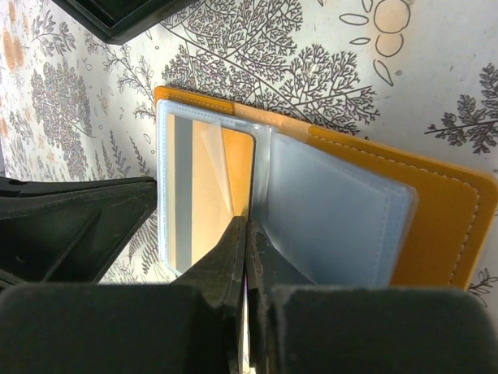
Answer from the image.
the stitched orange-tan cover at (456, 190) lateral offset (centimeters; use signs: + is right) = 6
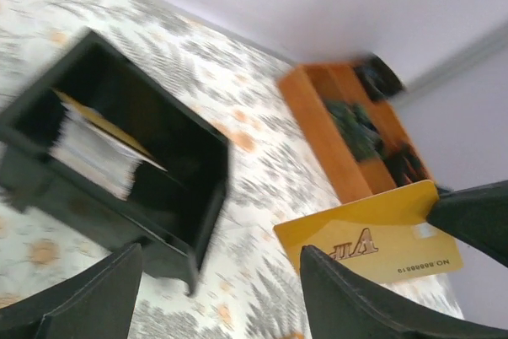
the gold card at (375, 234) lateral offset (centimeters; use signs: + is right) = 8
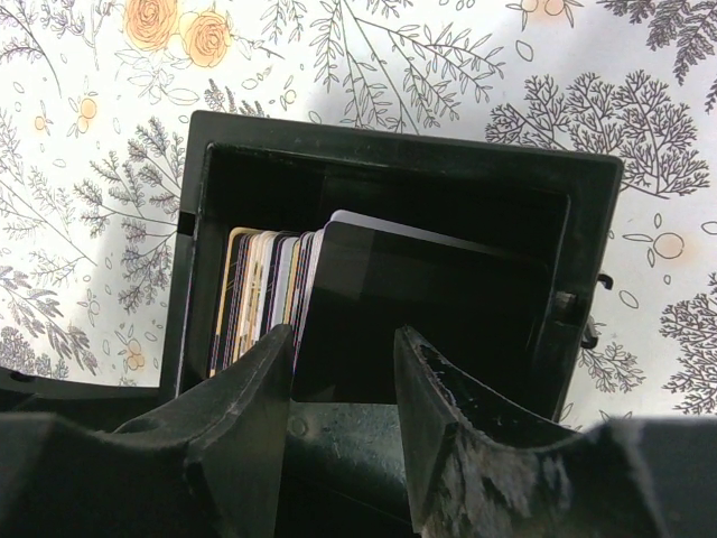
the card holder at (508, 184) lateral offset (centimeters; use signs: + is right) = 4
